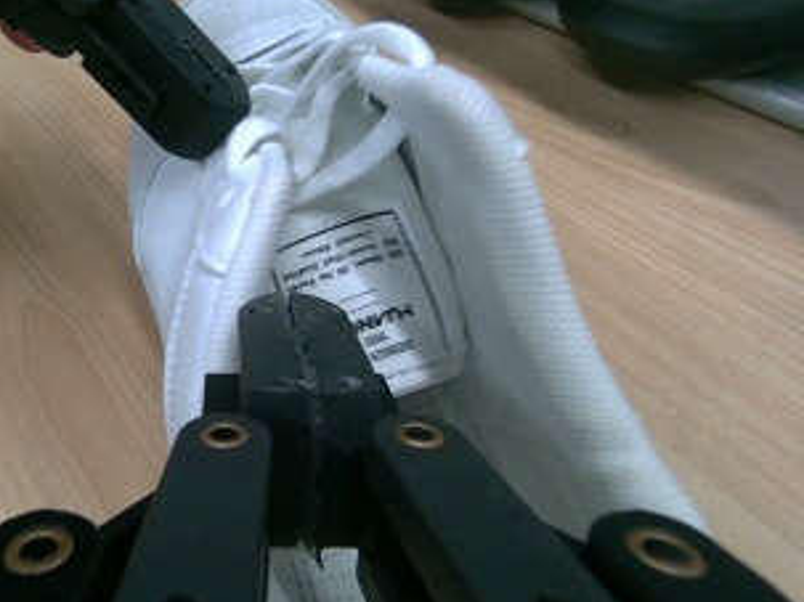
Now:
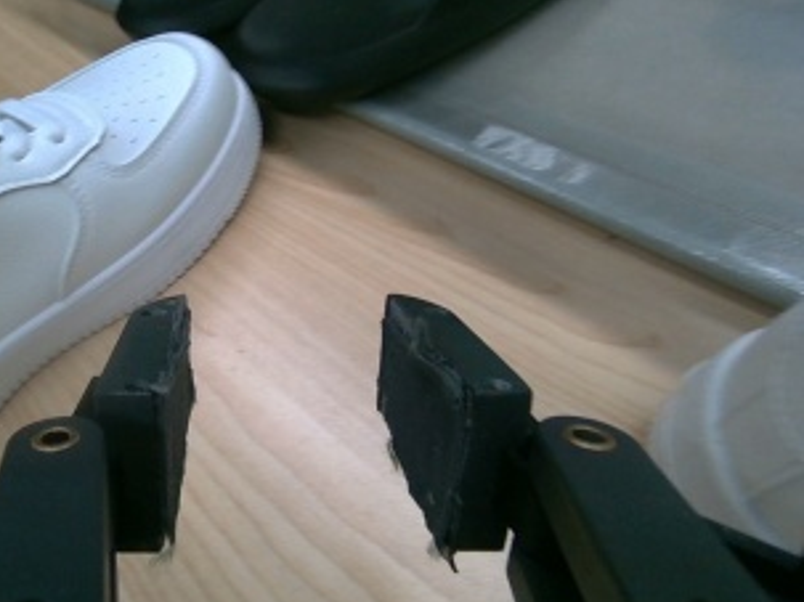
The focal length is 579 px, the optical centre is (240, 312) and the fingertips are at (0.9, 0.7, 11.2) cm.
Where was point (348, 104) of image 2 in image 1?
[725, 82]
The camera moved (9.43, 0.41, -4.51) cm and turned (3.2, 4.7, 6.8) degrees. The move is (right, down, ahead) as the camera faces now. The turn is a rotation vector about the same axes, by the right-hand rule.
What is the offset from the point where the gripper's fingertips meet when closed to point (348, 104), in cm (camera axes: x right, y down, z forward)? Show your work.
In image 1: (725, 82)
Lens distortion: small
With the camera's turn undone = (725, 82) rotated by (-3.2, -4.7, -6.8) degrees = (614, 83)
Disparity in x = 614 - 348 = 266 px
Pixels from centre = 614 - 240 = 374 px
Depth = (focal length * move right - pixels from centre * move ahead) / disparity = (579 * 9.43 - 374 * (-4.51)) / 266 = (5459.97 - (-1686.74)) / 266 = 7146.71 / 266 = 26.9 cm
Right of the camera = (x - centre x) * depth / focal length = (348 - 240) * 26.9 / 579 = 5.0 cm
Down from the camera = (y - centre y) * depth / focal length = (104 - 312) * 26.9 / 579 = -9.7 cm
Offset = (right, down, depth) - fingertips = (5.0, -9.7, 26.9) - (0.9, 0.7, 11.2) = (4.1, -10.4, 15.7) cm
Between the fingers? no
